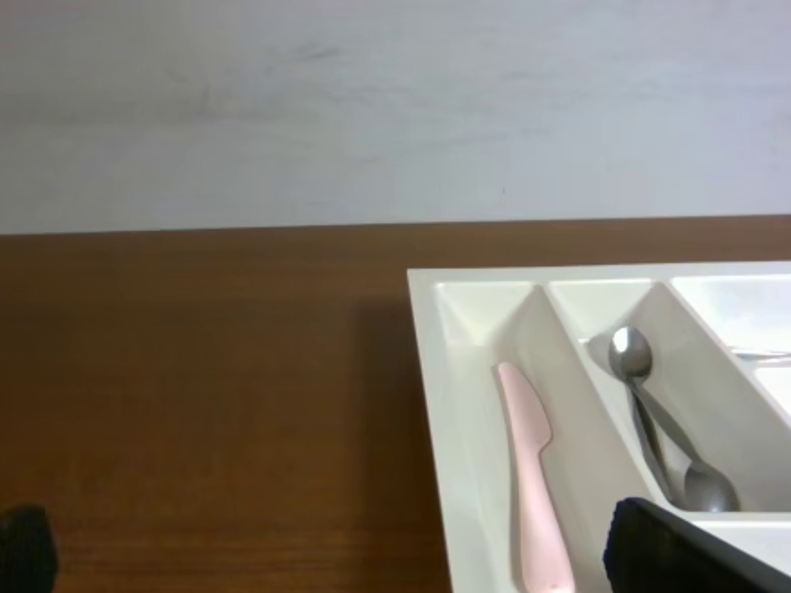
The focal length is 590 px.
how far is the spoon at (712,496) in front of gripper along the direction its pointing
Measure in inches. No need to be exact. 6
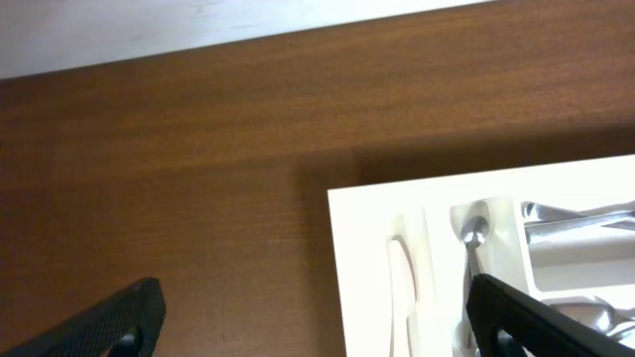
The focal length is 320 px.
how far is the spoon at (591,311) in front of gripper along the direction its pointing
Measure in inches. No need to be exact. 6
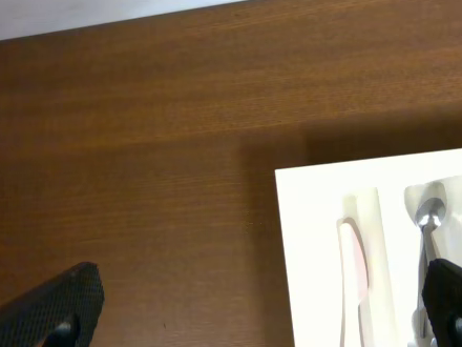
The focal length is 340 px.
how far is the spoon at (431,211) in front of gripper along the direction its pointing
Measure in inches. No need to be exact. 8
